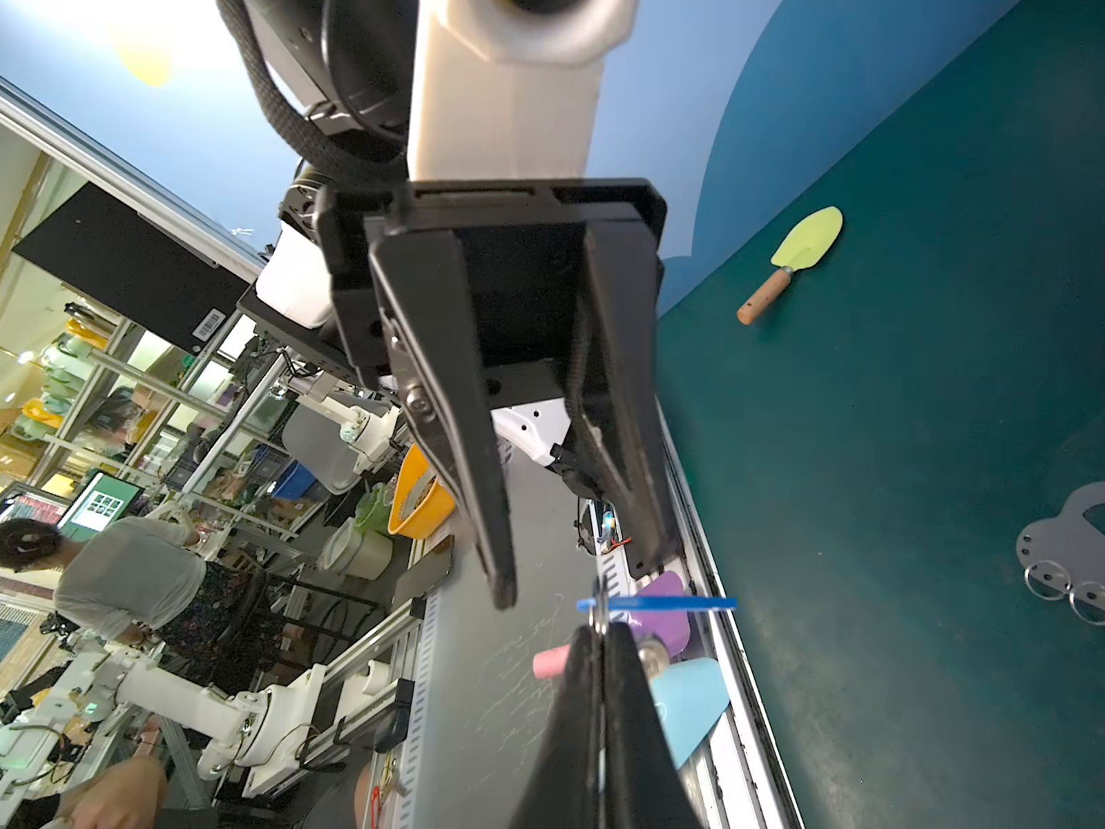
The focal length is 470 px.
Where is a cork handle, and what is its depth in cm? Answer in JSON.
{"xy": [779, 280], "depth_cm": 58.7}
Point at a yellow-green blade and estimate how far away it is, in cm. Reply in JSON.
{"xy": [811, 237], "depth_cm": 60.9}
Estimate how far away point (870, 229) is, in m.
0.557
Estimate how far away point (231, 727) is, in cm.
76.7
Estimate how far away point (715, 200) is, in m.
0.716
